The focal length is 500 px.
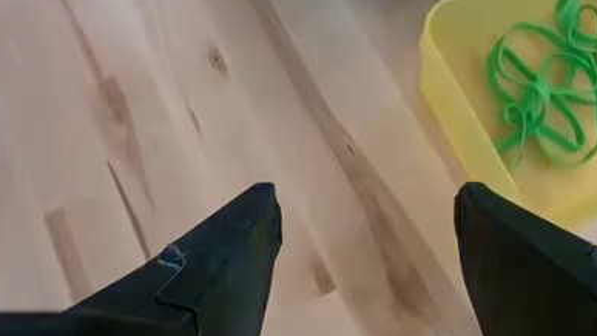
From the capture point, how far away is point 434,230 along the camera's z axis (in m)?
0.283

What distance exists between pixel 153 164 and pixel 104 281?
0.225ft

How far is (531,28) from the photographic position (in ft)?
0.983

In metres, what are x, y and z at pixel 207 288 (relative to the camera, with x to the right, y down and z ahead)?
(-0.011, 0.015, 0.064)

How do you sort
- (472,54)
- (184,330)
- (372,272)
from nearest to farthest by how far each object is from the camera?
(184,330)
(372,272)
(472,54)

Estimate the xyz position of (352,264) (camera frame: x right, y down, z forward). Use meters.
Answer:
(0.030, 0.052, 0.281)

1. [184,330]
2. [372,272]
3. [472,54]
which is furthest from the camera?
[472,54]

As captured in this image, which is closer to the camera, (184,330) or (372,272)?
(184,330)

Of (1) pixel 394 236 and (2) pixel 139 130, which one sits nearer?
(1) pixel 394 236

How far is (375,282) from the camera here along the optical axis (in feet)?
0.913

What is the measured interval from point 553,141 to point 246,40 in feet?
0.641

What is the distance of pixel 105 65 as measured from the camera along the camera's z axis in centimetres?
31.5

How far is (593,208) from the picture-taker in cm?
27.1

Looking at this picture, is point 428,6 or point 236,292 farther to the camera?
point 428,6

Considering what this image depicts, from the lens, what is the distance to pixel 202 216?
29.1 cm

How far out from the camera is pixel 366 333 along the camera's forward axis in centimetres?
27.3

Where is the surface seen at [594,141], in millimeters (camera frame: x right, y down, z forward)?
(174, -16, 284)

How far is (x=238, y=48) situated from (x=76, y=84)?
0.333 ft

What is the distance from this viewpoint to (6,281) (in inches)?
11.36

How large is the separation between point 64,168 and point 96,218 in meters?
0.037

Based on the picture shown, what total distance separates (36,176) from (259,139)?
13.1cm

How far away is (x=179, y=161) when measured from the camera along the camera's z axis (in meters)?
0.299

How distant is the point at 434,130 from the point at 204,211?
142 millimetres
